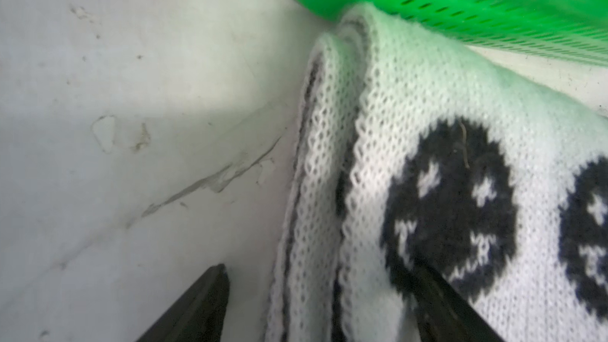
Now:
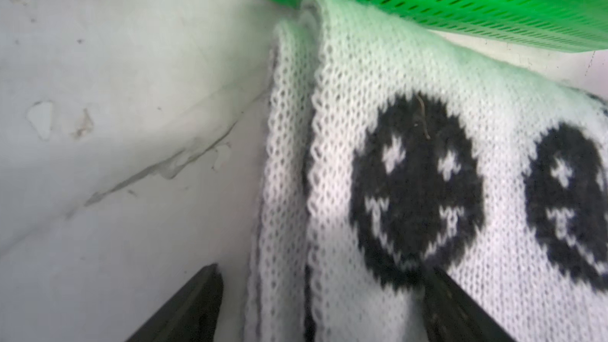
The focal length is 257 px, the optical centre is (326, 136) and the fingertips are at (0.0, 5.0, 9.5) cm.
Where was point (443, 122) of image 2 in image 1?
[482, 148]
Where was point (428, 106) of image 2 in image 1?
[469, 132]
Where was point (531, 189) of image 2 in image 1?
[566, 224]
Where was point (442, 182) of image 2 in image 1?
[475, 208]
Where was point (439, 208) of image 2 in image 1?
[470, 234]
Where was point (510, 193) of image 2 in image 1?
[545, 225]
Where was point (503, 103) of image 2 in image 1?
[544, 132]
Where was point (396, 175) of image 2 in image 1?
[428, 200]
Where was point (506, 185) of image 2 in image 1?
[541, 217]
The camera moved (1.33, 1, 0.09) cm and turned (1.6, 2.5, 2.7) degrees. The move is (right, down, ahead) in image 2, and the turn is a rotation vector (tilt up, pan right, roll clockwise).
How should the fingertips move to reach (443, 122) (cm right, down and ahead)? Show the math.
Same point in image 1: (482, 148)
Lens distortion: small
Corrected for the turn = (482, 148) rotated by (-1.6, -2.5, -2.7) degrees = (468, 148)
Shift in y = 148 - 122 = 26 px
Pixels from centre = 148 - 136 = 12 px
Depth = (focal length * move down - pixels from centre * move ahead) / shift = (257 * 1 - 12 * 0.09) / 26 = (257 - 1.08) / 26 = 255.92 / 26 = 9.8 cm
Right of the camera = (x - centre x) * depth / focal length = (443 - 326) * 9.8 / 257 = 4.5 cm
Down from the camera = (y - centre y) * depth / focal length = (122 - 136) * 9.8 / 257 = -0.5 cm
Offset = (right, down, depth) - fingertips = (4.5, -0.5, 9.8) - (0.0, 5.0, 9.5) = (4.5, -5.5, 0.3) cm
Between the fingers? no
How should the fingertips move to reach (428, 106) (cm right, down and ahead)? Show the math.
Same point in image 1: (469, 132)
Lens distortion: small
Corrected for the turn = (469, 132) rotated by (-1.6, -2.5, -2.7) degrees = (454, 133)
Shift in y = 133 - 106 = 27 px
Pixels from centre = 133 - 136 = -3 px
Depth = (focal length * move down - pixels from centre * move ahead) / shift = (257 * 1 - (-3) * 0.09) / 27 = (257 - (-0.27)) / 27 = 257.27 / 27 = 9.5 cm
Right of the camera = (x - centre x) * depth / focal length = (428 - 326) * 9.5 / 257 = 3.8 cm
Down from the camera = (y - centre y) * depth / focal length = (106 - 136) * 9.5 / 257 = -1.1 cm
Offset = (right, down, depth) - fingertips = (3.8, -1.1, 9.5) - (0.0, 5.0, 9.5) = (3.8, -6.1, 0.0) cm
Between the fingers? no
